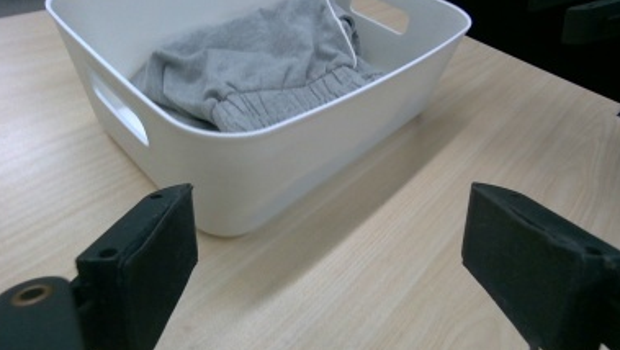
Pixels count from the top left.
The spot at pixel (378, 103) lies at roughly 23.1 centimetres from the camera.
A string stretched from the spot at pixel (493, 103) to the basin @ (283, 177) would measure 29.9 centimetres.
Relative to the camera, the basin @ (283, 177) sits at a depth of 20.6 centimetres.
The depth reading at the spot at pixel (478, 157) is 32.6 centimetres.
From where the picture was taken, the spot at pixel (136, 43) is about 29.1 centimetres away.
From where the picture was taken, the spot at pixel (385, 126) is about 28.3 centimetres away.
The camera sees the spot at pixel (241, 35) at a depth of 33.4 centimetres.
